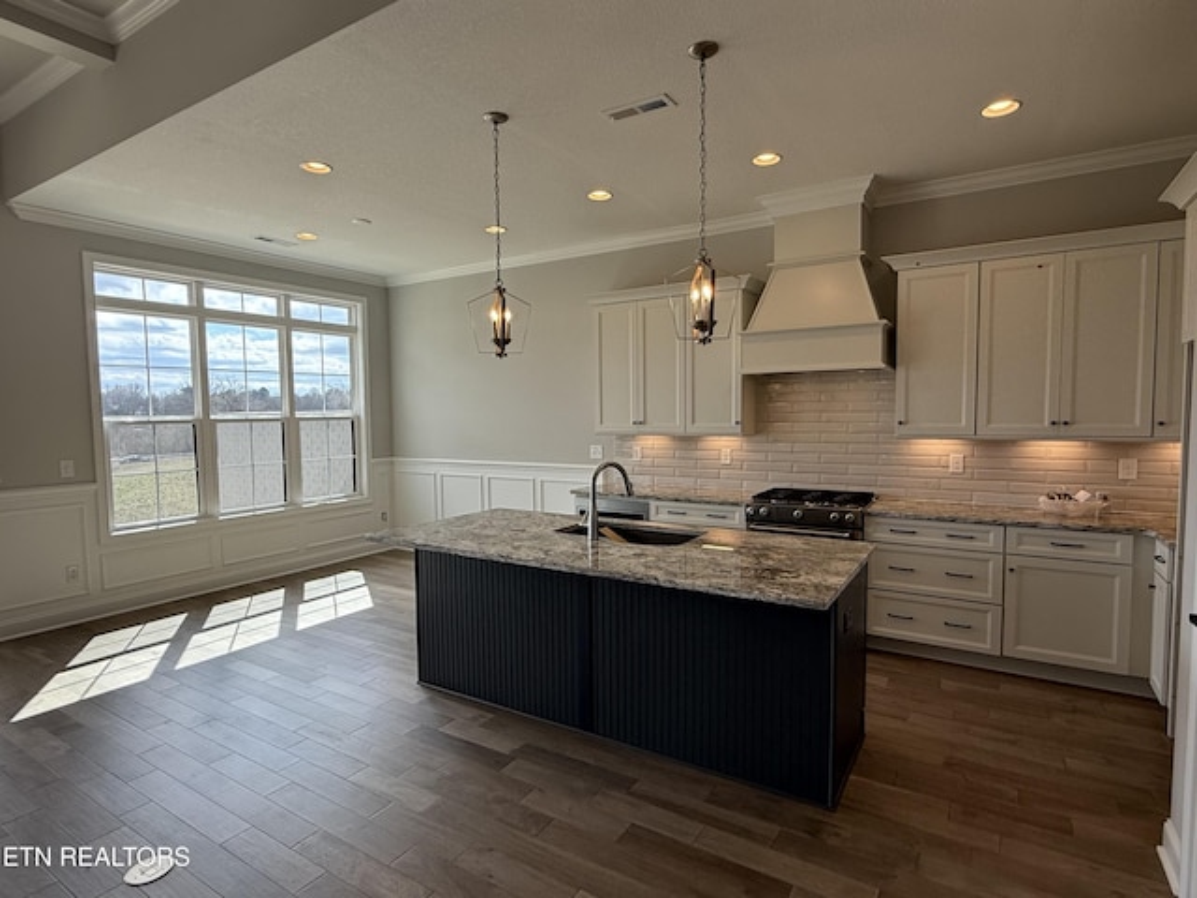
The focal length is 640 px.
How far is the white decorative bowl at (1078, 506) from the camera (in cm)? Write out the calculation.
Endpoints: (1038, 507), (1109, 508)
True span ≈ 40.2 cm
Apparent span = √((1109 - 1038)² + (508 - 507)²) = 71 px
Depth = focal length · true span / apparent span = 640 · 40.2 / 71 = 362.4 cm
